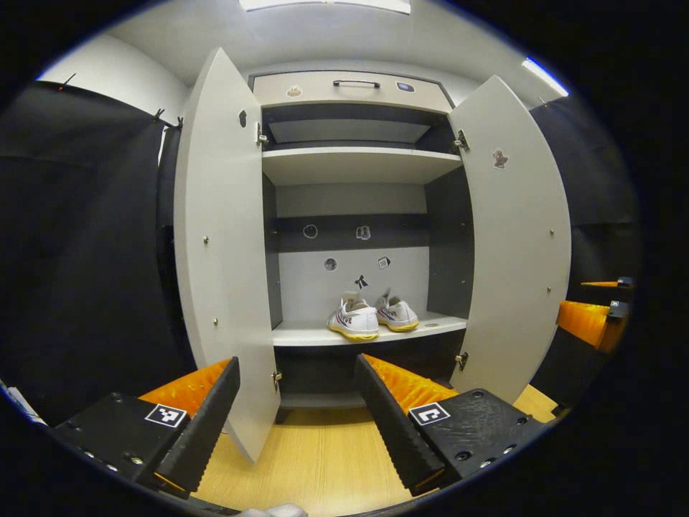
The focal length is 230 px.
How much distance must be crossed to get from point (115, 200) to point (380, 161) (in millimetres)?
961

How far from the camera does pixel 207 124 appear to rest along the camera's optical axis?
0.196 meters

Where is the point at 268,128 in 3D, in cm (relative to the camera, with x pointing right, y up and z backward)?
(-19.5, 41.8, -52.4)

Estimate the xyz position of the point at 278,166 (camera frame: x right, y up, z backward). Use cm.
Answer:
(-15.4, 25.8, -50.6)

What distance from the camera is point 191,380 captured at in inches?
3.58

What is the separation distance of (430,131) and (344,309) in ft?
2.191

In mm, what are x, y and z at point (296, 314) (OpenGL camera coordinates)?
(-153, -211, -721)

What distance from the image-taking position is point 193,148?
0.579ft

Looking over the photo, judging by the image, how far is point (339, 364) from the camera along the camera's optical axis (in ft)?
2.069

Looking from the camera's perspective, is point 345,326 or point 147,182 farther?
point 147,182

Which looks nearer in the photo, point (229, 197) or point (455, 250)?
point (229, 197)

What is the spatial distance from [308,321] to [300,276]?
0.547 ft

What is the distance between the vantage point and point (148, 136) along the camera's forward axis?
2.040 ft

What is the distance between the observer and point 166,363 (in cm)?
69.1

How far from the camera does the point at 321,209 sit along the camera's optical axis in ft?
2.307

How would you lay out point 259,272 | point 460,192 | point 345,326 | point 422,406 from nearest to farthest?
point 422,406 < point 259,272 < point 345,326 < point 460,192

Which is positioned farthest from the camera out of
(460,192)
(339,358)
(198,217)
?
(339,358)

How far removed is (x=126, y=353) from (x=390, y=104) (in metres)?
1.332

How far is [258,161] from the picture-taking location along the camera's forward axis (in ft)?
1.361

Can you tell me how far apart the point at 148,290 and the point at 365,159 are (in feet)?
3.196

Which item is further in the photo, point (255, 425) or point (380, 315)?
point (380, 315)

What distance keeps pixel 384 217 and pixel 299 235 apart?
0.926ft

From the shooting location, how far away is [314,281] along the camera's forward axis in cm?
71.9
